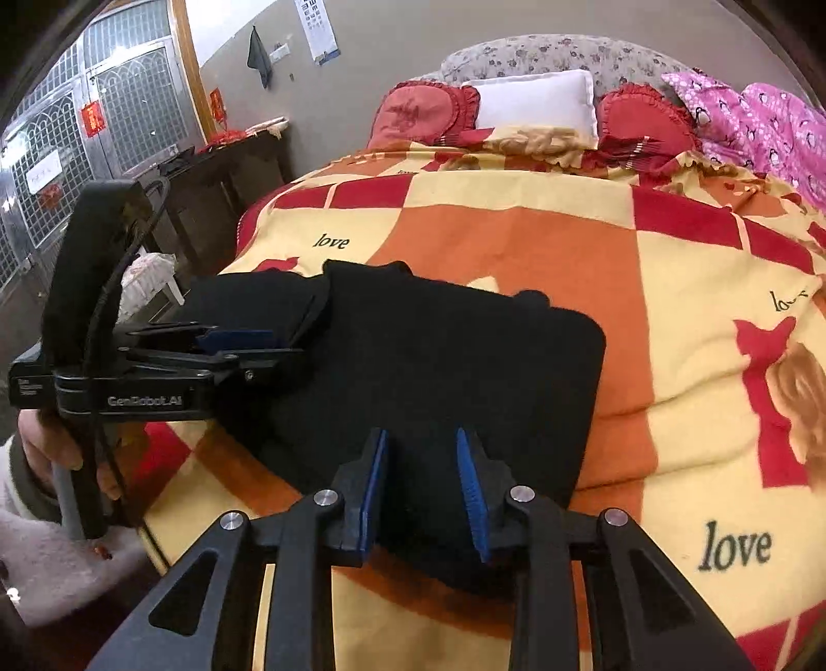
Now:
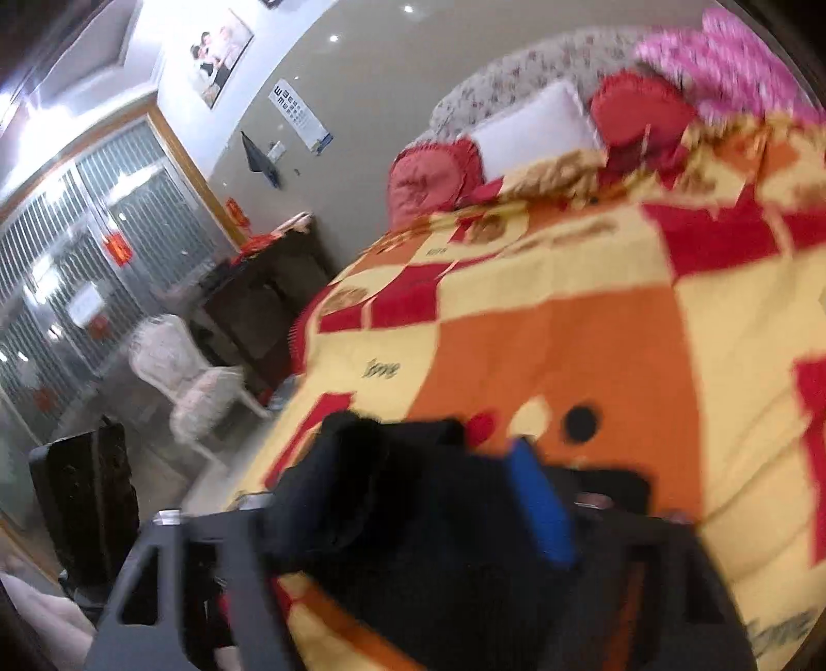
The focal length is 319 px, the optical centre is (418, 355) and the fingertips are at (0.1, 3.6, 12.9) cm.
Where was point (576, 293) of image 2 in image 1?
[543, 210]
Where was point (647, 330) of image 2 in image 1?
[604, 253]
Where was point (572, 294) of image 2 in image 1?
[539, 210]
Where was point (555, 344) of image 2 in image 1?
[513, 242]
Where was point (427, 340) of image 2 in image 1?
[385, 222]
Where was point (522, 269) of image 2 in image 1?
[497, 180]
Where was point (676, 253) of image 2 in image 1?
[644, 208]
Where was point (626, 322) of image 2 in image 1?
[585, 242]
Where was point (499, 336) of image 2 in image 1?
[459, 227]
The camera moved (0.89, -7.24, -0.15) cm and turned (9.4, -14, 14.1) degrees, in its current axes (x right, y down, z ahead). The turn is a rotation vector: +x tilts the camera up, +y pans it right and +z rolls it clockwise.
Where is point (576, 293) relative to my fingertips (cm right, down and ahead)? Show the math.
Same point in image 1: (543, 210)
Lens distortion: too large to triangulate
Depth ≈ 24.9 cm
Right of the camera ≈ 13.7 cm
Down from the camera ≈ -5.4 cm
Offset = (right, down, depth) - fingertips = (13.7, -5.4, 24.9) - (0.1, 3.6, 12.9) = (13.6, -9.0, 12.0) cm
If I closed now, would that point be between the fingertips? no
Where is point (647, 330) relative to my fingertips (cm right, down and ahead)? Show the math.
Same point in image 1: (604, 253)
Lens distortion: too large to triangulate
Depth ≈ 19.8 cm
Right of the camera ≈ 17.6 cm
Down from the camera ≈ -1.9 cm
Offset = (right, down, depth) - fingertips = (17.6, -1.9, 19.8) - (0.1, 3.6, 12.9) = (17.5, -5.5, 6.9) cm
If I closed now, would that point be between the fingertips? no
